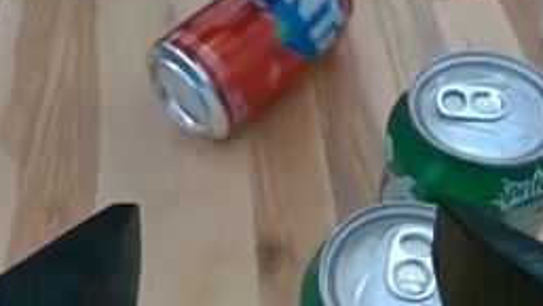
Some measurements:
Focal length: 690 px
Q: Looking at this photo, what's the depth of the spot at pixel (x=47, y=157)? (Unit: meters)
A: ~0.40 m
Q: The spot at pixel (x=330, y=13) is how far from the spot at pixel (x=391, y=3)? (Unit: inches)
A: ~3 in
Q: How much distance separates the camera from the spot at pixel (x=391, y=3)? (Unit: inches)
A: ~19 in
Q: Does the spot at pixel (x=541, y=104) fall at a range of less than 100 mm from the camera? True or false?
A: false
